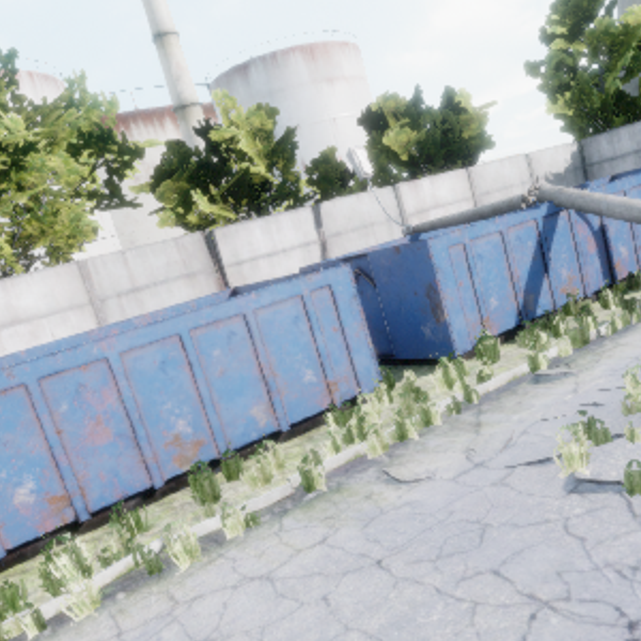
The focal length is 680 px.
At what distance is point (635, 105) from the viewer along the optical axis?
25.1 meters

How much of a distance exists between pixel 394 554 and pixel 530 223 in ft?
29.2

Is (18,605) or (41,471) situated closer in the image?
(18,605)

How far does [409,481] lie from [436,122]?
20354mm

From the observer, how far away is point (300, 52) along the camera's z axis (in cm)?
5418

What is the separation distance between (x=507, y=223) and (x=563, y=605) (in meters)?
9.26

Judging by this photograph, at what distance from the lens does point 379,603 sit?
505 centimetres

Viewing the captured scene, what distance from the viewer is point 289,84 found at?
54306 mm

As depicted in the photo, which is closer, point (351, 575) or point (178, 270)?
point (351, 575)

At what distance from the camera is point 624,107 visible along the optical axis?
84.2 ft

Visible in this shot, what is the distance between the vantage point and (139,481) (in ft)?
29.7

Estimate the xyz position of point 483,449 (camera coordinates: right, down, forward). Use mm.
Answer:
(1867, 1477, 7514)

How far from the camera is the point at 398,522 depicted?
637 cm

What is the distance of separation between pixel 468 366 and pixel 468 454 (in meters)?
4.31

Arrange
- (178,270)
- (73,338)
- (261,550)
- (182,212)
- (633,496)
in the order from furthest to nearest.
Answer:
(182,212) → (178,270) → (73,338) → (261,550) → (633,496)

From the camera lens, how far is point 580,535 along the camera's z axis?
5137 mm

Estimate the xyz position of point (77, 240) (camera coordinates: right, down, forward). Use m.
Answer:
(-6.30, -2.03, 18.87)

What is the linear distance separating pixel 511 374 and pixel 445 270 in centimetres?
251

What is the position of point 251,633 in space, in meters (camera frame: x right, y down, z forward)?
(-0.53, 2.45, 5.20)

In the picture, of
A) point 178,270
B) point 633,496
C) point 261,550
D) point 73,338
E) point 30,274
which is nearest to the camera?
point 633,496

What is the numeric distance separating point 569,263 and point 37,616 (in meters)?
11.2

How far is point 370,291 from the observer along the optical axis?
1344cm

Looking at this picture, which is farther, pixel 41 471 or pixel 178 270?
pixel 178 270
